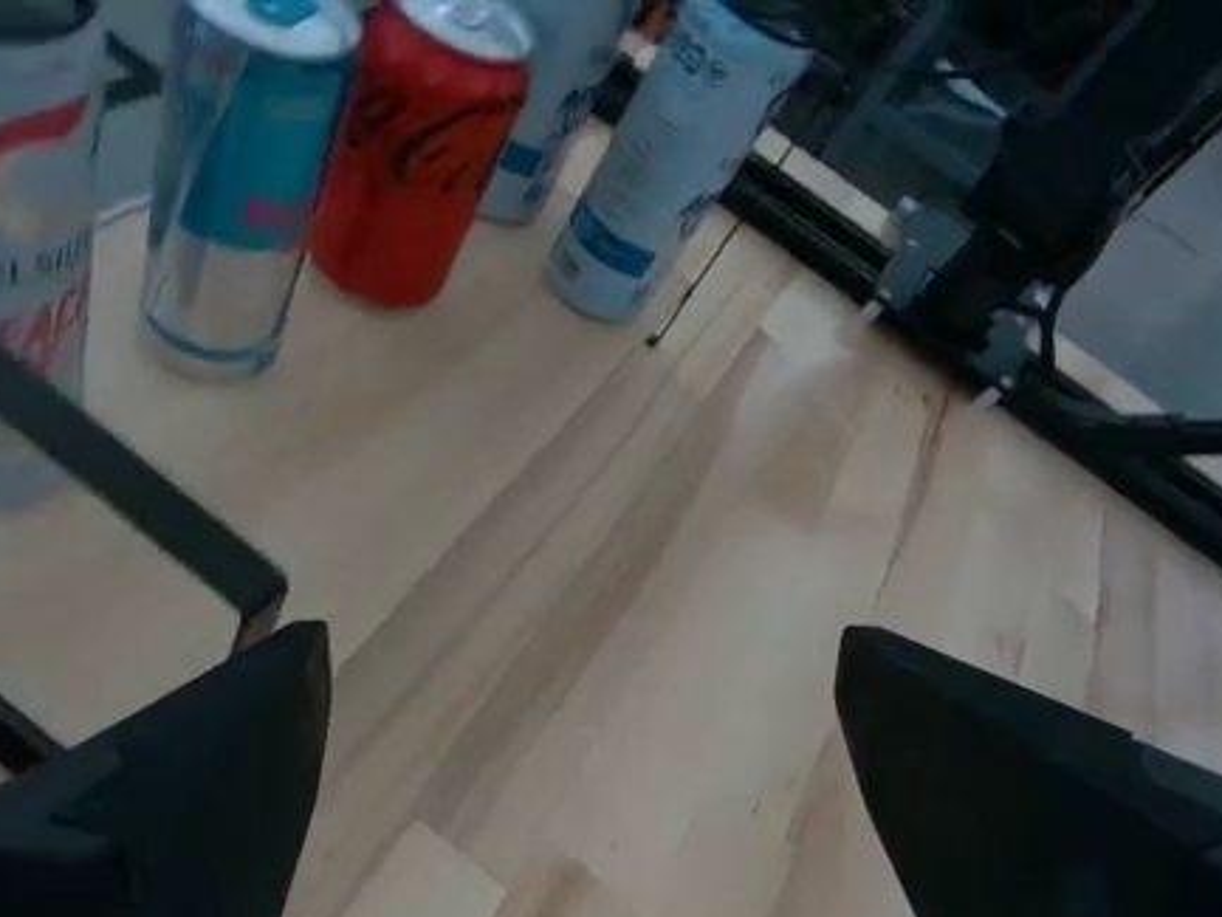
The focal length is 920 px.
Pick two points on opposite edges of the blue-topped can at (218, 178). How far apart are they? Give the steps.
Actual size ≈ 4.9 cm
Edge pixels: (157, 168), (315, 195)
Size in pixels = √((315 − 157)² + (195 − 168)²) = 160 px
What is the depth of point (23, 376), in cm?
15.4
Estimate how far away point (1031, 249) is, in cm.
61.4
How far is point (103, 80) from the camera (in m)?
0.204
